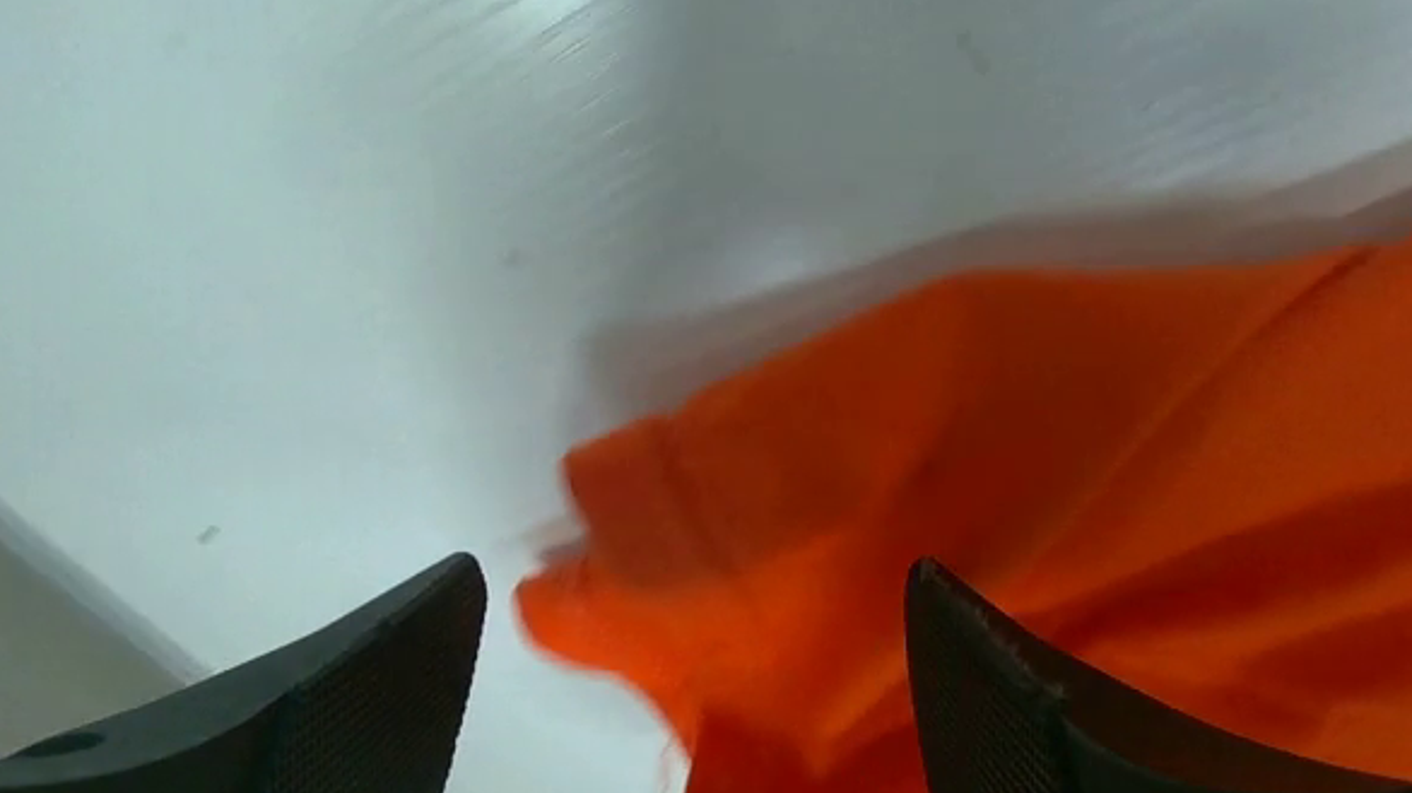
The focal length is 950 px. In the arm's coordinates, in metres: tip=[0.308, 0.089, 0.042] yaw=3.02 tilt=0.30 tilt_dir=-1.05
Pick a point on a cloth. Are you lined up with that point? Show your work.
Cloth: at (1215, 476)
Where the gripper would land: (712, 494)
Error right in the image ~ 0.081 m
Error up in the image ~ 0.011 m
Image right, in the arm's axes = (cos(yaw), sin(yaw)) = (cos(3.02), sin(3.02)) = (-0.993, 0.121)
Image up, in the arm's axes = (-sin(yaw), cos(yaw)) = (-0.121, -0.993)
Move = error right * image right + error up * image up = 0.081 * (-0.993, 0.121) + 0.011 * (-0.121, -0.993) = (-0.082, -0.001) m
New position = tip + move = (0.308, 0.089) + (-0.082, -0.001) = (0.226, 0.088) m
Distance to move = sqrt((-0.082)**2 + (-0.001)**2) = 0.082 m
Lined up (within 0.02 m)? 0.082 >= 0.02, so no
